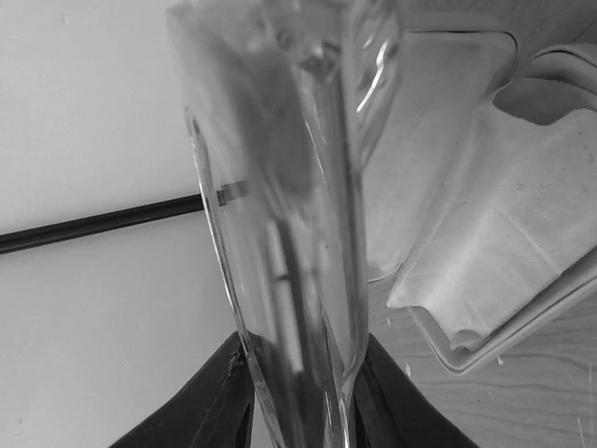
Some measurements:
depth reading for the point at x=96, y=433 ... 625mm
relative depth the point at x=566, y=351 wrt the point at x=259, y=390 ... 69mm
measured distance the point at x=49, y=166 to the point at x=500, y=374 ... 634mm
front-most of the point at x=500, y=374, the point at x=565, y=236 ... the point at x=565, y=236
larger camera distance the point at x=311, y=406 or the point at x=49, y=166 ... the point at x=49, y=166
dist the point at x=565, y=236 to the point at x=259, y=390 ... 128mm
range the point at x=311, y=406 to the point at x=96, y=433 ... 725mm
